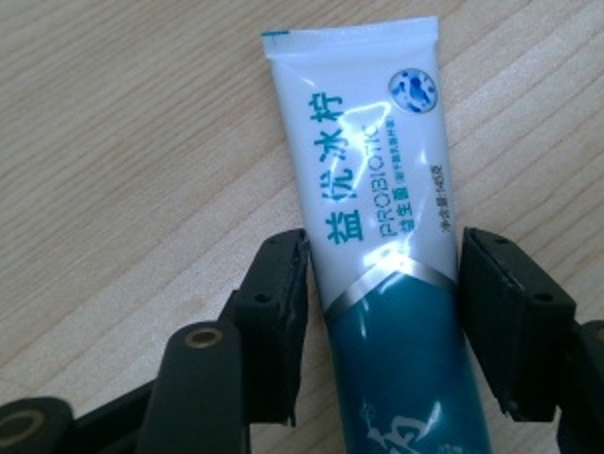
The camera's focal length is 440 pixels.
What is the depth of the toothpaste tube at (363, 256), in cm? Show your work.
Real size ≈ 2.9 cm
Edge pixels: (314, 263), (454, 245)
Size in the image = sqrt((454 - 314)^2 + (263 - 245)^2) = 141 px
Depth = focal length * real size / size in the image = 440 * 2.9 / 141 = 9.0 cm
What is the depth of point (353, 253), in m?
0.086
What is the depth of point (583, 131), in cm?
11.7
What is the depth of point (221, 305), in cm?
11.9
